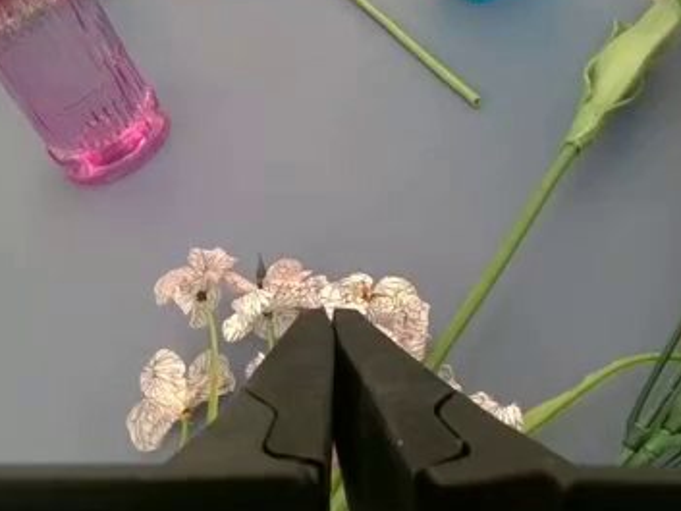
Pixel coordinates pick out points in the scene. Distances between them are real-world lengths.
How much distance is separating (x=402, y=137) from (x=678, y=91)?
10.6 centimetres

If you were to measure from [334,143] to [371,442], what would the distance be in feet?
0.718

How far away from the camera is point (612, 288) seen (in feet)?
0.680

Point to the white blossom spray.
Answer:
(284, 307)

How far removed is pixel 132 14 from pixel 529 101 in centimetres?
30.0

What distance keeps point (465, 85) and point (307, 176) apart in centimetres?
8.2

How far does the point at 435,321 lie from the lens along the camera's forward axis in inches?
8.48

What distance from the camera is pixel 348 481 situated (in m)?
0.090

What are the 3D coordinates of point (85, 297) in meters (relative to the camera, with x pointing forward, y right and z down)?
(0.264, -0.112, 0.019)

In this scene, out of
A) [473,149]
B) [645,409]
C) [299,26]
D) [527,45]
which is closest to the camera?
[645,409]

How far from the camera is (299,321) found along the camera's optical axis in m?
0.099

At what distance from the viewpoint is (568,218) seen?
0.745 feet

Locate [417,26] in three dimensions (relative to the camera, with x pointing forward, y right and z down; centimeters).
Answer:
(32.4, 3.9, -11.9)

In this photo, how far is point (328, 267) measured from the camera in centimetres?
24.1

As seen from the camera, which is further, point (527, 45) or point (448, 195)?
point (527, 45)

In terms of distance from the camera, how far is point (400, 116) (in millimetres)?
283

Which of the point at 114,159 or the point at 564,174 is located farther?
the point at 114,159

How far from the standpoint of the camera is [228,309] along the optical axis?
238 mm
